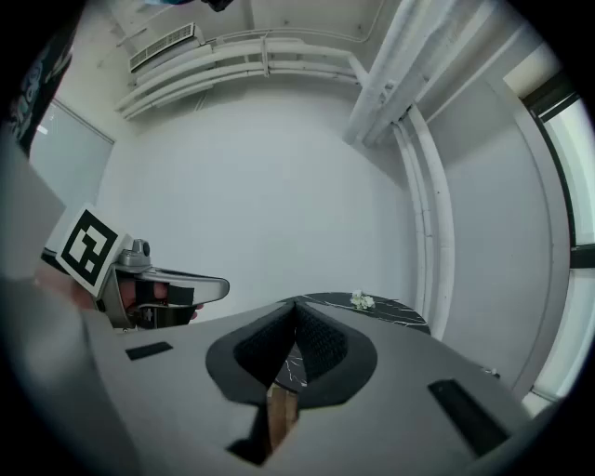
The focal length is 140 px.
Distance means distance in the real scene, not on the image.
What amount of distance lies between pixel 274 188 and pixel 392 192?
98.4 centimetres

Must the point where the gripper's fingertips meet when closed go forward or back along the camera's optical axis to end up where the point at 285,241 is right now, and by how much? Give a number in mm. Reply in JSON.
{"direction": "forward", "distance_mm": 850}

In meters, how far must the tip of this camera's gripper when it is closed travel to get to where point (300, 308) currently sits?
0.013

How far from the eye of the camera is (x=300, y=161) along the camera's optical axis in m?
1.012

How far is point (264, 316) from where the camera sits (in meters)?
0.082

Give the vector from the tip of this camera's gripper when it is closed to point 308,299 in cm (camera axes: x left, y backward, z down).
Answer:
(-7.0, -73.8, 35.2)

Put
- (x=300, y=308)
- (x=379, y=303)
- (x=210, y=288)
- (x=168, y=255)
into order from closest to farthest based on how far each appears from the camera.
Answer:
(x=300, y=308) → (x=210, y=288) → (x=379, y=303) → (x=168, y=255)

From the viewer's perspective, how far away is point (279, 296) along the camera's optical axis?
923 mm

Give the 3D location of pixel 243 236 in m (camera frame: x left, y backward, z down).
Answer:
(0.383, -0.937, 0.004)

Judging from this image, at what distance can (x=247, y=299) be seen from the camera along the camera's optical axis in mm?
919

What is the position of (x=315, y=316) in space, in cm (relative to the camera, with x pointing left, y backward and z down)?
(-1.1, -8.2, 5.1)

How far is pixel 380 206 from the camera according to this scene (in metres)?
1.030

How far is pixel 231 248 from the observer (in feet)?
3.052

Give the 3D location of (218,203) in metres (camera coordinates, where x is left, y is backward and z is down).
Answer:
(0.594, -0.945, -0.245)

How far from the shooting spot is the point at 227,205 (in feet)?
3.109

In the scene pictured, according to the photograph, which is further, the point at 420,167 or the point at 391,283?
the point at 391,283

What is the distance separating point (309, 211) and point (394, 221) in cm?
72.0

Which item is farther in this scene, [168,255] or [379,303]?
[168,255]

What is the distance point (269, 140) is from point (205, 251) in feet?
3.279

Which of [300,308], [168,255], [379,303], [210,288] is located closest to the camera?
[300,308]

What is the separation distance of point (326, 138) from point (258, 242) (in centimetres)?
101.7

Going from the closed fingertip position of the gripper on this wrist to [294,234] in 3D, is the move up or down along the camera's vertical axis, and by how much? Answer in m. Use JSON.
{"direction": "up", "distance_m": 0.062}

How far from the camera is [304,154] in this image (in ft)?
3.344

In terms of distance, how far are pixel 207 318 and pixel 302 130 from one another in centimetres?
171.2

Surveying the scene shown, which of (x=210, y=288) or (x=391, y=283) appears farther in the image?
(x=391, y=283)

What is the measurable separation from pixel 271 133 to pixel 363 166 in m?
0.825

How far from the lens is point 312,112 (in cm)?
105.9
